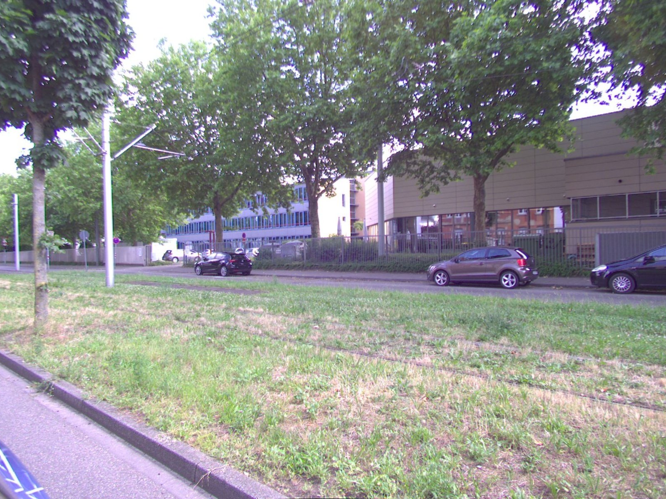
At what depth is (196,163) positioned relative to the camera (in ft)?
101

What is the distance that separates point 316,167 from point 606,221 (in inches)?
625

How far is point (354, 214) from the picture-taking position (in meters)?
64.6

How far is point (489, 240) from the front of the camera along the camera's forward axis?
73.3 feet

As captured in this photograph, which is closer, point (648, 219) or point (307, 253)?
point (648, 219)

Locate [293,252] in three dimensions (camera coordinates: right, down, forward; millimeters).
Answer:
(-2843, 208, 29503)

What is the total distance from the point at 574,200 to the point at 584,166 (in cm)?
478

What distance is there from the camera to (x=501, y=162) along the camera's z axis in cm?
2212

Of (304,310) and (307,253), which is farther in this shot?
(307,253)

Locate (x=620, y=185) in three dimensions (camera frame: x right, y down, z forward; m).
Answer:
(12.59, -2.72, 18.29)

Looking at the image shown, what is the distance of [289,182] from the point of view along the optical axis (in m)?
35.6

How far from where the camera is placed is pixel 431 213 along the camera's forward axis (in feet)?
94.8

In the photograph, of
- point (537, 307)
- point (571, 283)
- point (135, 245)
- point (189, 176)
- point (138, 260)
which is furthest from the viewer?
point (135, 245)

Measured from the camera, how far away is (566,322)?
24.1ft

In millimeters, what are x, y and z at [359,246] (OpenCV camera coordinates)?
(1581, -179, 25014)

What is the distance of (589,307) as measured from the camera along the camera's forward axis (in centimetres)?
856

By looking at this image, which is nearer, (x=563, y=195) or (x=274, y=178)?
(x=563, y=195)

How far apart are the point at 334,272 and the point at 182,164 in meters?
15.5

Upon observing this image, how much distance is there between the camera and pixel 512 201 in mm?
25444

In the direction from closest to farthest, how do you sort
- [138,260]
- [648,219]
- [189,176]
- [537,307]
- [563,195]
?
[537,307], [648,219], [563,195], [189,176], [138,260]

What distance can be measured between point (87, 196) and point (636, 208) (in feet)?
146

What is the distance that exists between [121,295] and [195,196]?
2334 cm

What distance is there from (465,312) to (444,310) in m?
0.42
